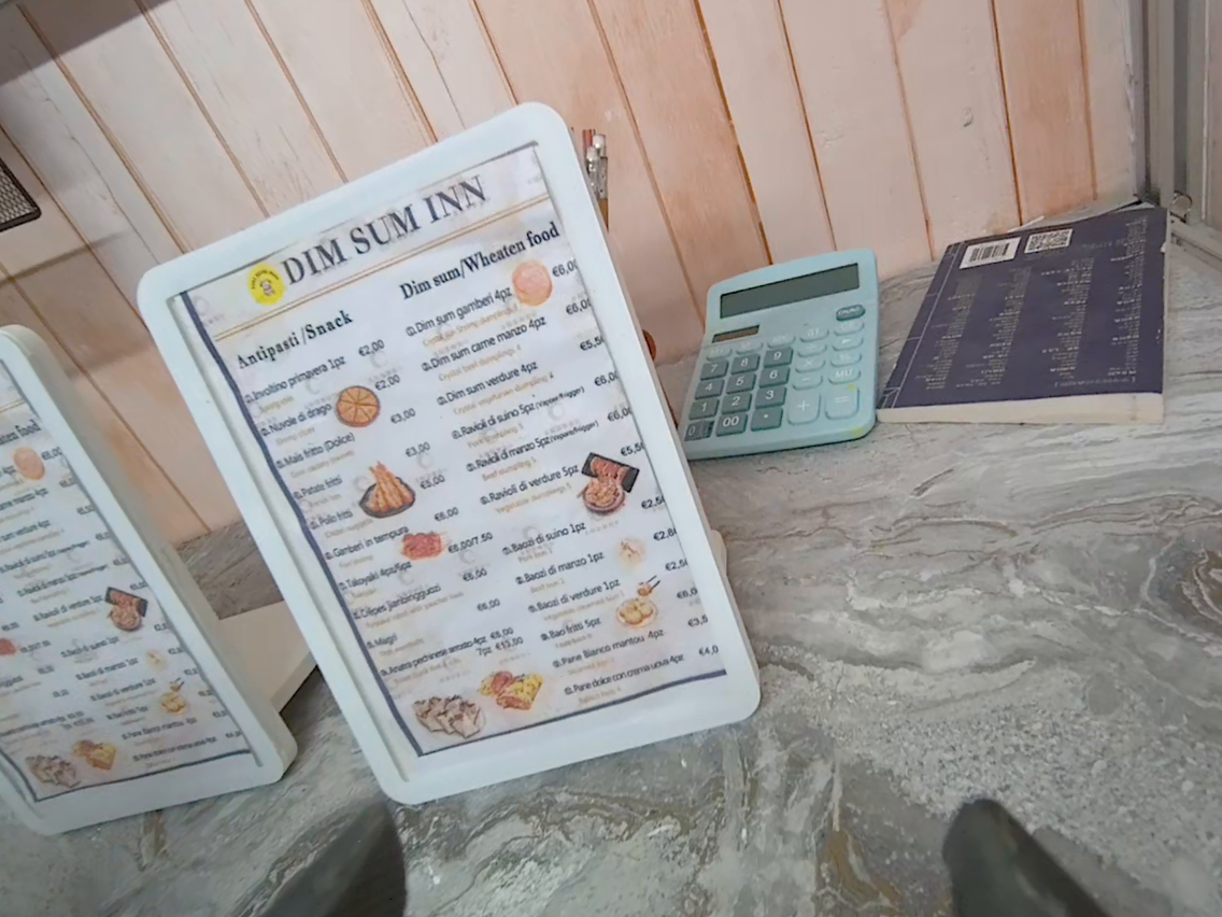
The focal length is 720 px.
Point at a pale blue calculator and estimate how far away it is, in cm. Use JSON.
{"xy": [781, 390], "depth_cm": 43.4}
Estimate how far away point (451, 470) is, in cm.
27.8
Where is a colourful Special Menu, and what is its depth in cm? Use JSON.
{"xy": [452, 443], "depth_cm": 27.6}
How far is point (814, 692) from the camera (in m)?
0.287
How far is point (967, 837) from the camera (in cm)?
8.6
